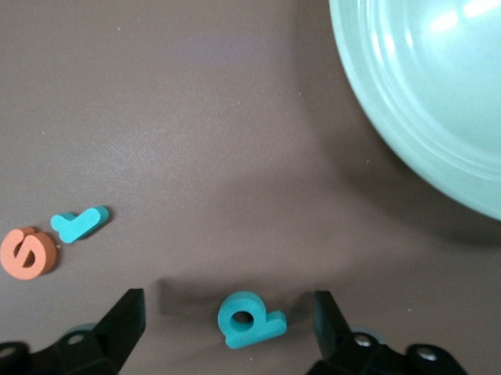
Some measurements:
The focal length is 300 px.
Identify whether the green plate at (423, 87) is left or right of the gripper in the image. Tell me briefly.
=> Right, that's it.
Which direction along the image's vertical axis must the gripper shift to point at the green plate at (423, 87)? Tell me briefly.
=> Should be up.
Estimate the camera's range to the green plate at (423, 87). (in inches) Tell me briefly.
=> Somewhere near 5.2 inches.
